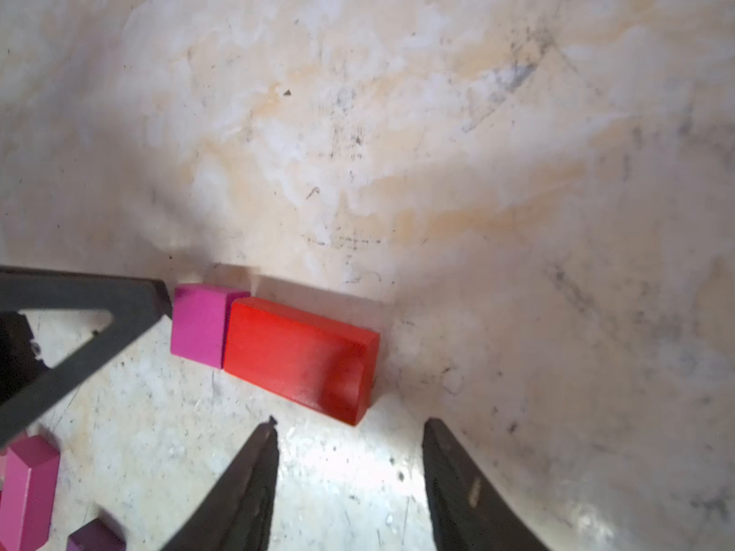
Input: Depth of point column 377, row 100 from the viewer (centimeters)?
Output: Maybe 12.0 centimeters.
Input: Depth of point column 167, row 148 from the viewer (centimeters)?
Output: Maybe 15.7 centimeters.
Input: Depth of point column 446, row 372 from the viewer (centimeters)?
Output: Maybe 11.1 centimeters.
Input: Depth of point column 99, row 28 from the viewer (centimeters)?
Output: Maybe 17.8 centimeters.
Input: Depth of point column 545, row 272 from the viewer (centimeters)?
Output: Maybe 10.2 centimeters.
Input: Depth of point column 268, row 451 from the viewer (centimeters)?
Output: Maybe 8.5 centimeters.
